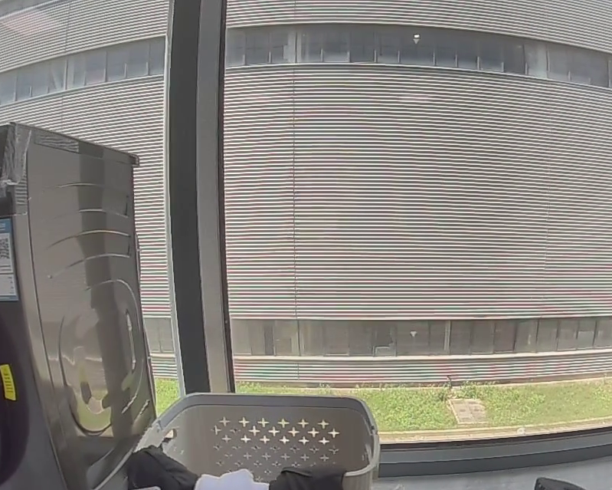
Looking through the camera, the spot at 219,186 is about 95.9 cm away.
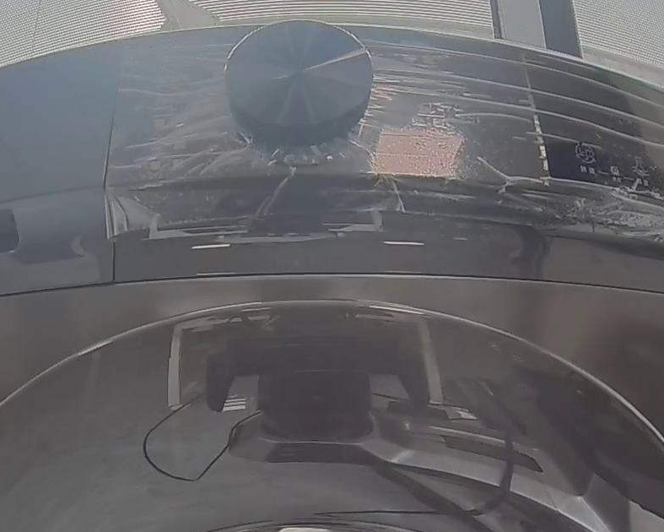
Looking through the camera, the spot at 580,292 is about 21.9 cm away.
